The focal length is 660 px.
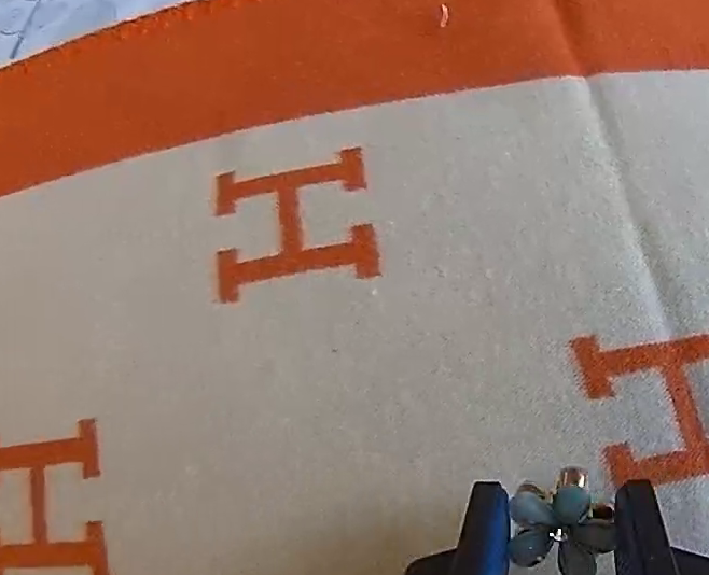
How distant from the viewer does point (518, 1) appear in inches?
8.39

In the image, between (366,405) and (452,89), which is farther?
(452,89)

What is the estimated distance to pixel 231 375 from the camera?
0.556 feet

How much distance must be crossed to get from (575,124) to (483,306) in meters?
0.065

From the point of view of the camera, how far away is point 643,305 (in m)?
0.155

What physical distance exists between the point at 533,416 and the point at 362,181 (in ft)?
0.270

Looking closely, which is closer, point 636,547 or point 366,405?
point 636,547

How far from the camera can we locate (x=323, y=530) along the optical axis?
0.147 meters

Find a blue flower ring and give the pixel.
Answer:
(560, 534)

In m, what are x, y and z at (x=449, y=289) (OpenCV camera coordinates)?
(0.024, 0.000, 0.167)

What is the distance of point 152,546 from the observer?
0.154m

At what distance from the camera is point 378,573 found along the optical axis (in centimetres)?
14.0

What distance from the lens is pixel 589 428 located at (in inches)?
5.67

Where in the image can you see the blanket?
(361, 426)

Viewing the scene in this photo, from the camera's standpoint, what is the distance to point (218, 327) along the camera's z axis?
177mm

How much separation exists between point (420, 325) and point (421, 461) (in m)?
0.034

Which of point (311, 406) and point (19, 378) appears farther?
point (19, 378)

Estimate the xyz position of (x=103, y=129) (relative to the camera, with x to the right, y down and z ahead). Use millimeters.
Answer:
(-93, -56, 223)

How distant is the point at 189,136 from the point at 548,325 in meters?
0.131
